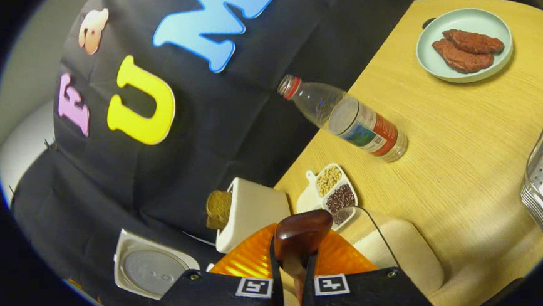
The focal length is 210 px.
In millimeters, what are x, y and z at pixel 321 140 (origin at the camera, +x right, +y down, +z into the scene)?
(144, -41, 571)

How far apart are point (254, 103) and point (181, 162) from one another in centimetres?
39.5

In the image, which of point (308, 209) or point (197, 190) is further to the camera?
point (197, 190)

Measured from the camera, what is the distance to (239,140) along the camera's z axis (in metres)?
0.693

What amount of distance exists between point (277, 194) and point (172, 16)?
0.745 meters

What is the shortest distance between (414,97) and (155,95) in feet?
2.540

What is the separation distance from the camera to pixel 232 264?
87mm

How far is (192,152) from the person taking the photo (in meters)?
0.725

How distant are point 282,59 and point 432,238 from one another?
1.991 feet

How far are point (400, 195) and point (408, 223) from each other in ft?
0.198

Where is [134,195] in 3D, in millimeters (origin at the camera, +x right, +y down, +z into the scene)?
(-663, 247, 797)

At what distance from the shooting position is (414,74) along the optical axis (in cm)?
30.7

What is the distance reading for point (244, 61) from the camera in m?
0.558

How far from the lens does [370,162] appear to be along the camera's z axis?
35.6 centimetres

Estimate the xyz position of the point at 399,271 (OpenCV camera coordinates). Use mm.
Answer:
(54, 62, 62)

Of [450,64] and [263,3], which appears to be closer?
[450,64]

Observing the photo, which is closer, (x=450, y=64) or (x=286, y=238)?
(x=286, y=238)

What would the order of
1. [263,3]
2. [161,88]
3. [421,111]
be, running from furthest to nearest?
[161,88] → [263,3] → [421,111]

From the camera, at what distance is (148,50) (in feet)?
1.768

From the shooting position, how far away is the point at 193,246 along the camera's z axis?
0.792 metres

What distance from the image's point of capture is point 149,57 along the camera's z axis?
1.812 ft

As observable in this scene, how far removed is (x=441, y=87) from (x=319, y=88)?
0.227 metres

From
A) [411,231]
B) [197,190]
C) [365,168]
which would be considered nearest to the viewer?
[411,231]
